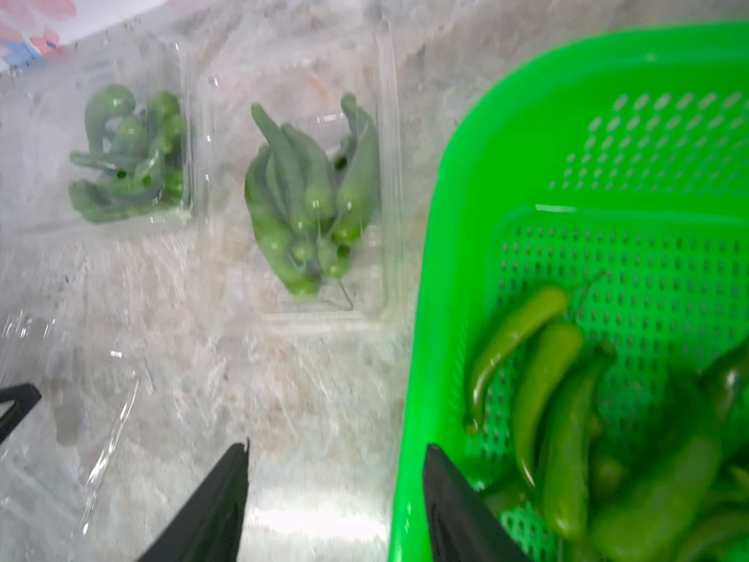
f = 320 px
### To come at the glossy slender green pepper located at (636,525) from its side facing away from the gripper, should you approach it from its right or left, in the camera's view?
Right.

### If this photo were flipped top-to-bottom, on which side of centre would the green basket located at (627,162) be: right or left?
Right.

